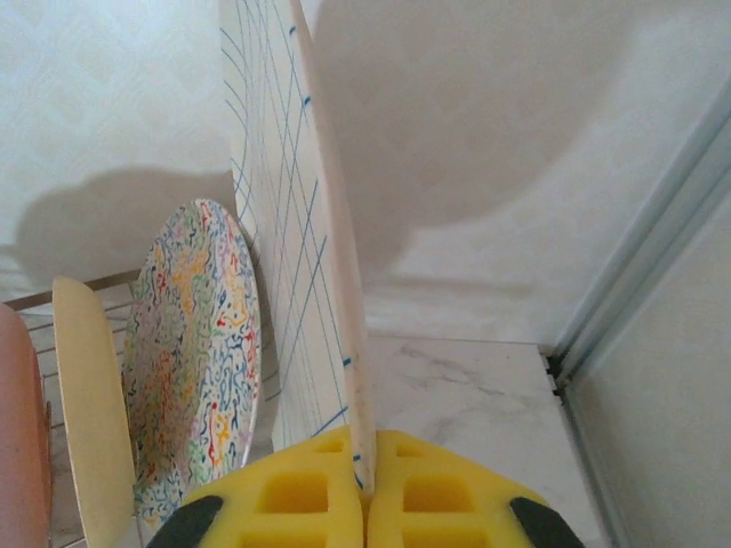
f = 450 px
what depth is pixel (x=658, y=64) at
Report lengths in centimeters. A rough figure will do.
That's 32 cm.
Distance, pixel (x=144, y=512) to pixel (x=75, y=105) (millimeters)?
About 321 mm, straight-line.
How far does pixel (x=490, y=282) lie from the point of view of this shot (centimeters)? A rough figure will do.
The depth is 48 cm.
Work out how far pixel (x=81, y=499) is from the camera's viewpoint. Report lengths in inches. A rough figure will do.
Somewhere near 10 in.
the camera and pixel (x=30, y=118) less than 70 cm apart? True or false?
True.
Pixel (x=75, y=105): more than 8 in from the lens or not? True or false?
True.
